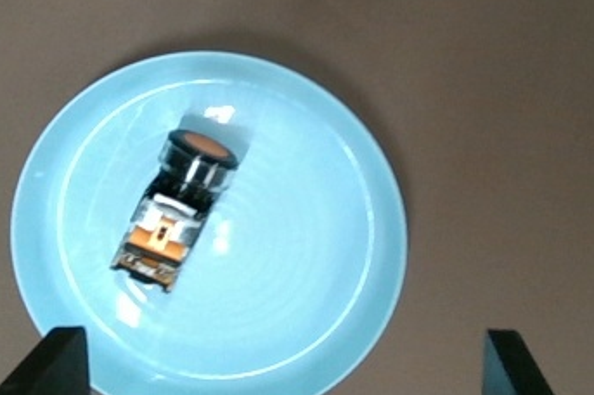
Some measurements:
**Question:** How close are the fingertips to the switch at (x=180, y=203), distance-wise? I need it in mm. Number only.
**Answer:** 141

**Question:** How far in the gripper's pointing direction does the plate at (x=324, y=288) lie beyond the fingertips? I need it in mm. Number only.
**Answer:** 167

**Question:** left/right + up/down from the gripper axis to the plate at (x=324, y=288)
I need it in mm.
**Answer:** right: 8 and down: 40

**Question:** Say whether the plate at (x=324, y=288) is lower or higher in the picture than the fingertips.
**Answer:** higher

